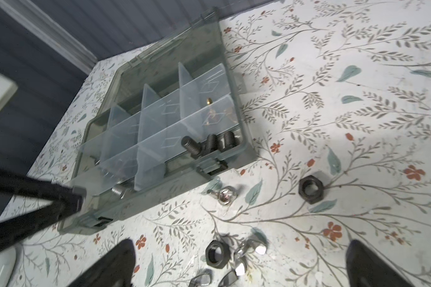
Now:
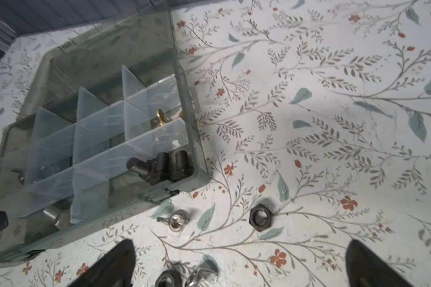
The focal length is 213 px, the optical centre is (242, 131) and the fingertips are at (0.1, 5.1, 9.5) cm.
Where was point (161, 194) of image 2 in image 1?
[211, 165]
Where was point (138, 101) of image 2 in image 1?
[191, 91]
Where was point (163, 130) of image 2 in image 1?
[213, 108]
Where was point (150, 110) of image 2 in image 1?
[200, 99]
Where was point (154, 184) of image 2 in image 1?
[205, 155]
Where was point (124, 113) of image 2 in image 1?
[180, 99]
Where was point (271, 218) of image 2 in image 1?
[322, 191]
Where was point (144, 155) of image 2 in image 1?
[196, 136]
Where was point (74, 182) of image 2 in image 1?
[138, 158]
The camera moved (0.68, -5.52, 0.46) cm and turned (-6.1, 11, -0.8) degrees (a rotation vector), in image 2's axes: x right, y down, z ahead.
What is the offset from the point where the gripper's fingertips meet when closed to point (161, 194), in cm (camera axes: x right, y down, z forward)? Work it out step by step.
Match in image 1: (211, 165)
Lens distortion: small
Without the rotation = (211, 165) rotated by (6.1, -11, 0.8) degrees = (168, 142)
Shift in y = 142 - 194 = -52 px
Pixels from centre = 142 - 131 = 11 px
Depth = (focal length * move down - pixels from centre * move ahead) / shift = (213 * (-5.52) - 11 * 0.46) / (-52) = (-1175.76 - 5.06) / (-52) = -1180.82 / (-52) = 22.7 cm
Right of the camera ≈ -8.6 cm
Down from the camera ≈ 6.3 cm
From the fingertips = (right, down, depth) - fingertips = (-8.6, 6.3, 22.7) - (0.1, 5.1, 9.5) = (-8.7, 1.2, 13.2) cm
Would the fingertips close on that exact spot? no
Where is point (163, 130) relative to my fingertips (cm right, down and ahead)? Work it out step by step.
Match in image 1: (213, 108)
Lens distortion: small
Without the rotation = (213, 108) rotated by (6.1, -11, 0.8) degrees = (169, 82)
Shift in y = 82 - 130 = -48 px
Pixels from centre = 82 - 131 = -49 px
Depth = (focal length * move down - pixels from centre * move ahead) / shift = (213 * (-5.52) - (-49) * 0.46) / (-48) = (-1175.76 - (-22.54)) / (-48) = -1153.22 / (-48) = 24.0 cm
Right of the camera = (x - centre x) * depth / focal length = (163 - 242) * 24.0 / 213 = -8.9 cm
Down from the camera = (y - centre y) * depth / focal length = (130 - 131) * 24.0 / 213 = -0.1 cm
From the fingertips = (right, down, depth) - fingertips = (-8.9, -0.1, 24.0) - (0.1, 5.1, 9.5) = (-9.0, -5.2, 14.5) cm
Would the fingertips close on that exact spot? no
